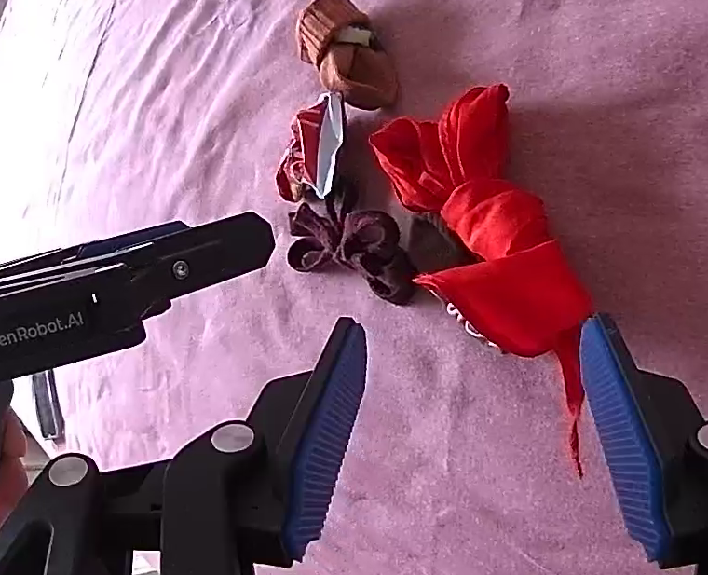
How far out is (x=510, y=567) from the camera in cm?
26.4

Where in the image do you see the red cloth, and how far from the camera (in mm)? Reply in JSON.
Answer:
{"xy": [504, 250], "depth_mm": 232}

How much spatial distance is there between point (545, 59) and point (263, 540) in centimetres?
27.1

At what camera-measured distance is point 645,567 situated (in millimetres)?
219

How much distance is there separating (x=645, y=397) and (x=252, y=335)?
0.34 metres

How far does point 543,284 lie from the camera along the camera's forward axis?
21.7 centimetres

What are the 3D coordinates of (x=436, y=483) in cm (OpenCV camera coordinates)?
(4.1, 10.8, 30.0)

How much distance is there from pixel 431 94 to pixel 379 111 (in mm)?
38

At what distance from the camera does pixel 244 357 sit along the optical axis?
1.345 feet

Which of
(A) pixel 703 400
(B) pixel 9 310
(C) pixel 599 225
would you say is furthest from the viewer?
(C) pixel 599 225

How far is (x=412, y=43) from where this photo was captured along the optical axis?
328 millimetres

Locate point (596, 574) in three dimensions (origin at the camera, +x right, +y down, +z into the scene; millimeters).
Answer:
(107, 144, 234)

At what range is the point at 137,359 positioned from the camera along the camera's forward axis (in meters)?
0.52

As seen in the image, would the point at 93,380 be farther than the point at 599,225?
Yes

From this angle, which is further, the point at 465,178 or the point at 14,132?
the point at 14,132

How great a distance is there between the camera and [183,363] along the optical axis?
18.22 inches

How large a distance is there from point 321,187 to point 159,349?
0.874ft

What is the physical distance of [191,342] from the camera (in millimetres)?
456
